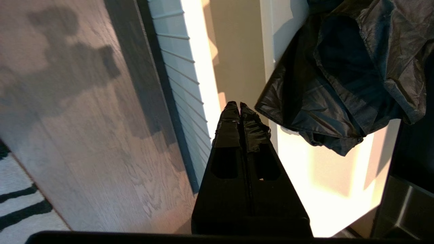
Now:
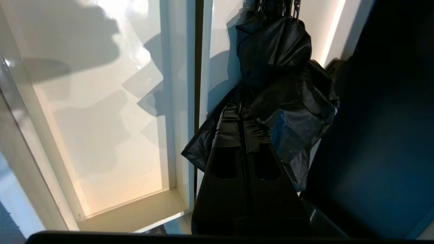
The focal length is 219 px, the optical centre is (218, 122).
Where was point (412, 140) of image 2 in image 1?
out of view
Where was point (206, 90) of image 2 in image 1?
[271, 33]
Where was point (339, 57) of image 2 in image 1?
out of view
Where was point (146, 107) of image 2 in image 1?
hidden
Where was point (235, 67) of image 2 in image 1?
[299, 1]
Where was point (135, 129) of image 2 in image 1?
hidden
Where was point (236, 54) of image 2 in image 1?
out of view
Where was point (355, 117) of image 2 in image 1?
out of view
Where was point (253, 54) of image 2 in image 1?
out of view
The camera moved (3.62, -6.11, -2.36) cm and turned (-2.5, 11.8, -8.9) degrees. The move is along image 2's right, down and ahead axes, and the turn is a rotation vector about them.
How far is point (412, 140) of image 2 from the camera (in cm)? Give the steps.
In image 1: out of view, so can't triangulate
Depth by eye ≈ 41.2 cm
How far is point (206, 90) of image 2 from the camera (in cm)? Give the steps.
In image 1: (271, 33)
Lens distortion: small
Corrected for the turn = (271, 33) rotated by (2.5, -11.8, 8.9) degrees = (239, 31)
Parallax in y = 31 − 90 = -59 px
Pixels from centre = 31 − 122 = -91 px
Depth = (focal length × move down − pixels from centre × move ahead) / parallax = (219 × (-6.11) − (-91) × (-2.36)) / (-59) = (-1338.09 − 214.76) / (-59) = -1552.85 / (-59) = 26.3 cm
